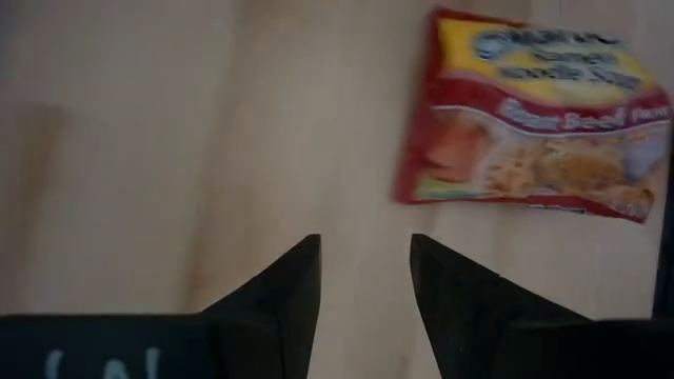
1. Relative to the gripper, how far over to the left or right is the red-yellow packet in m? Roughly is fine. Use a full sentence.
Relative to the jaws, the side-to-side position of the red-yellow packet is 0.10 m right.
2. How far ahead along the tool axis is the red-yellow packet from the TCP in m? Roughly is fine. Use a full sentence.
The red-yellow packet lies ahead of the gripper tips, along the gripper axis, by 0.09 m.
